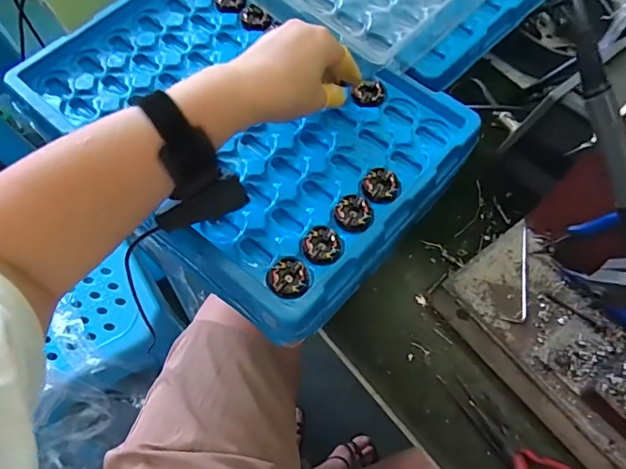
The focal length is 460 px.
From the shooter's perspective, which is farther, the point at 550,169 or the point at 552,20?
the point at 552,20

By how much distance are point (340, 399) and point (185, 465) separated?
0.60 metres

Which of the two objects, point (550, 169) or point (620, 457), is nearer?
point (620, 457)

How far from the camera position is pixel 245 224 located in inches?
15.56

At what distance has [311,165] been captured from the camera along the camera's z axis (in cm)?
42.7

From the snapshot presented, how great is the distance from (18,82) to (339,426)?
0.89m

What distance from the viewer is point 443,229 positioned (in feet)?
1.54

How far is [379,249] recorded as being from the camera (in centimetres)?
39.6

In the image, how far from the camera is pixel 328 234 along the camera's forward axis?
388mm

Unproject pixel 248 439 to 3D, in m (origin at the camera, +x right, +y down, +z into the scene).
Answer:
(-0.074, 0.235, 0.506)

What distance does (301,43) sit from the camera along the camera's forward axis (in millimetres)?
352

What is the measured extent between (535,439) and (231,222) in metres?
0.31

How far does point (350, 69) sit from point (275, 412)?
14.85 inches

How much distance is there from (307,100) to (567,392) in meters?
0.30

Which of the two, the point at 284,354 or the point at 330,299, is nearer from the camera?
the point at 330,299

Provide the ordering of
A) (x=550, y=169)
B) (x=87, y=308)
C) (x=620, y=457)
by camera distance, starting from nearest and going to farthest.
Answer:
(x=620, y=457)
(x=550, y=169)
(x=87, y=308)

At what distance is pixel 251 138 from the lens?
17.39 inches

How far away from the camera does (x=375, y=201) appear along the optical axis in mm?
409

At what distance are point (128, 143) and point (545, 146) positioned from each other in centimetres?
33.5

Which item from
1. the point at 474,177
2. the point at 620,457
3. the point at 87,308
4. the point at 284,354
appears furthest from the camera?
the point at 87,308

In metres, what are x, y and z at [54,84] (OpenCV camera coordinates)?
(-0.255, -0.146, 0.462)

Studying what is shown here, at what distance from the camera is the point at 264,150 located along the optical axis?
1.428 feet

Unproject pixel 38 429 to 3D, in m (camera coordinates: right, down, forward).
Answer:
(-0.418, 0.299, 0.665)
